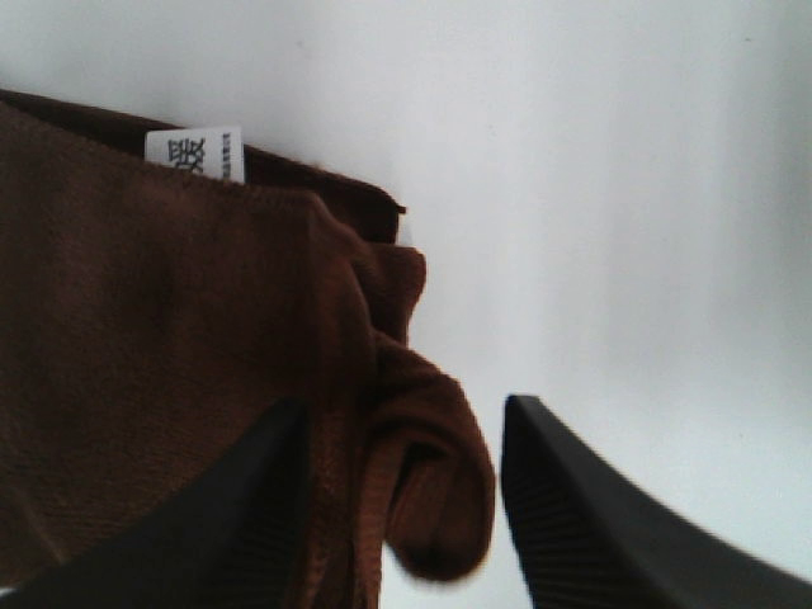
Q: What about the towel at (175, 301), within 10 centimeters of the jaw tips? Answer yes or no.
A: yes
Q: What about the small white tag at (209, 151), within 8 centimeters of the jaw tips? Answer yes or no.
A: no
